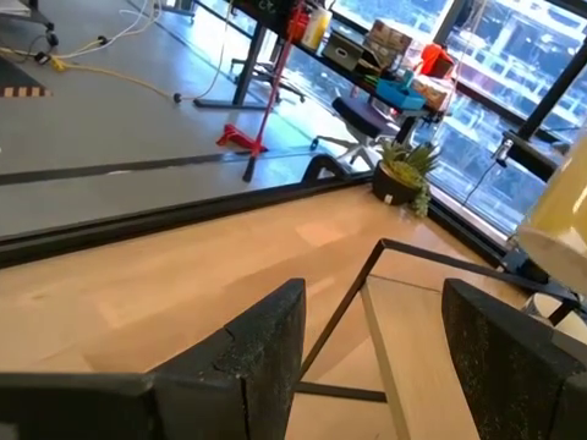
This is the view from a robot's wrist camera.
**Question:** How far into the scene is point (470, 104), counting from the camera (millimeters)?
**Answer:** 3134 millimeters.

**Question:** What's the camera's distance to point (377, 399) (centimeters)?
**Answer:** 38 centimeters.

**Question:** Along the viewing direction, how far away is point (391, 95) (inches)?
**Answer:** 76 inches.

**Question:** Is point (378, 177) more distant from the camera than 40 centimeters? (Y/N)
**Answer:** Y.

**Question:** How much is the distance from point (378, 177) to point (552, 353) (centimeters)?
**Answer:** 71 centimeters.

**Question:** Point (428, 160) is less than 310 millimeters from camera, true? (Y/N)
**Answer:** N.

